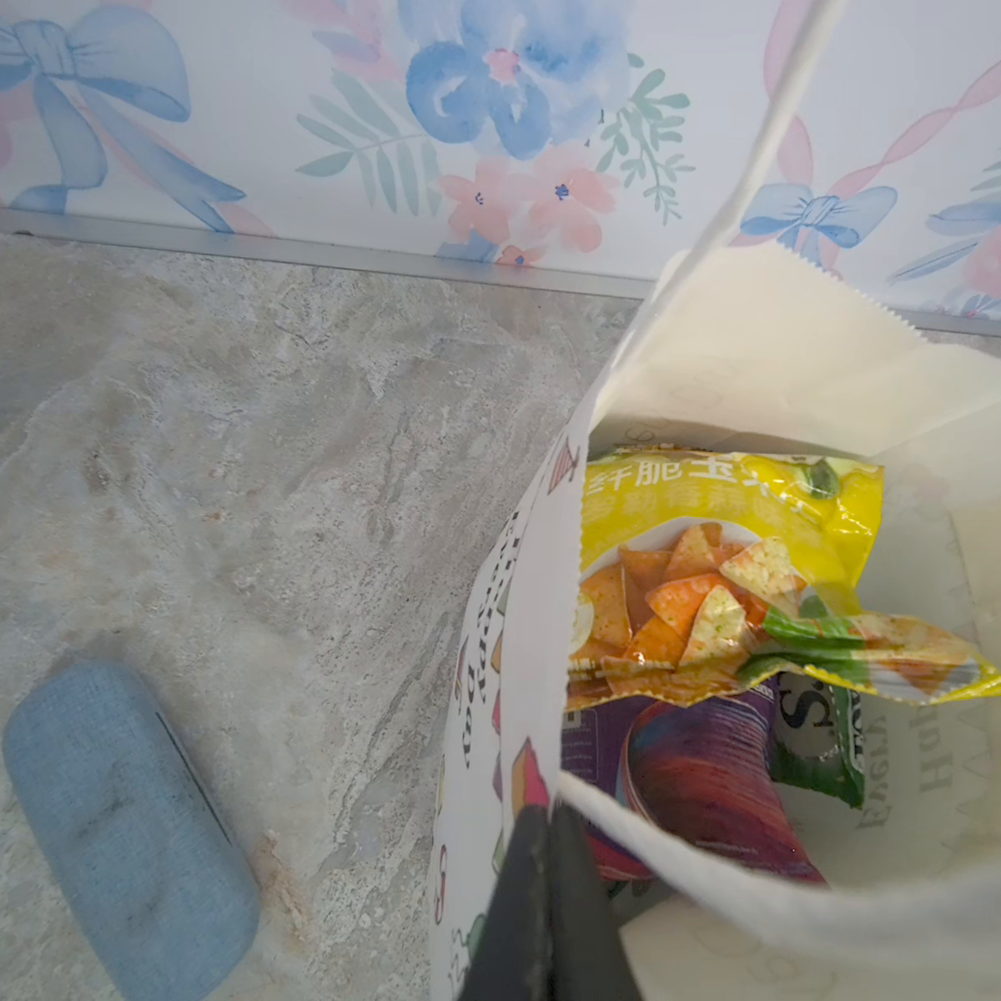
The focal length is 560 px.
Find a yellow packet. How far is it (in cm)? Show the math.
Position in the image: (726, 547)
Endpoints: (782, 455), (786, 670)
Size in pixels = sqrt((786 - 782)^2 + (670 - 455)^2) = 215 px
Actual size: about 7.1 cm
Distance from the camera = focal length * actual size / size in pixels = 560 * 7.1 / 215 = 18.5 cm
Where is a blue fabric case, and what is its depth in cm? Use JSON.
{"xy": [148, 863], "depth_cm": 25.4}
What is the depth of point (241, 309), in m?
0.404
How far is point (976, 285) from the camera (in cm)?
62.5
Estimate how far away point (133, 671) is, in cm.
30.8
